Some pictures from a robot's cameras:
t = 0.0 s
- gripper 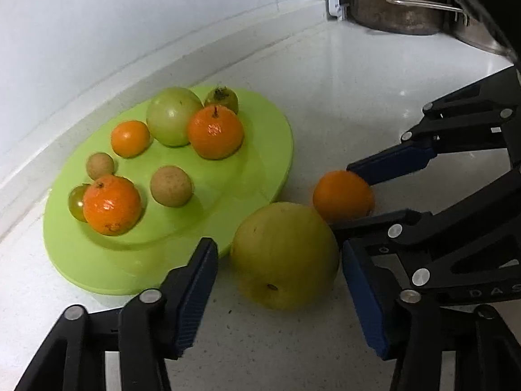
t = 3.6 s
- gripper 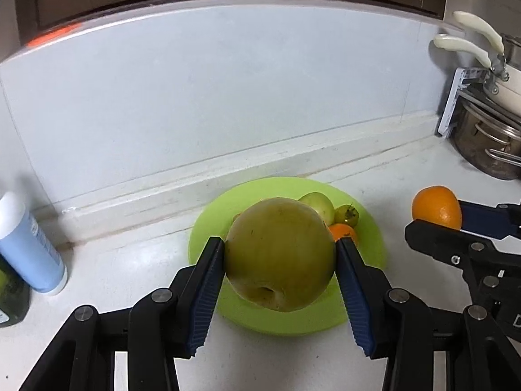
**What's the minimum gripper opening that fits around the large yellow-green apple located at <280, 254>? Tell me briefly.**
About 1.8 in, judging by the image.

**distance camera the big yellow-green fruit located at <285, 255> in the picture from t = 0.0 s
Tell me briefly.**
Maybe 4.0 in.

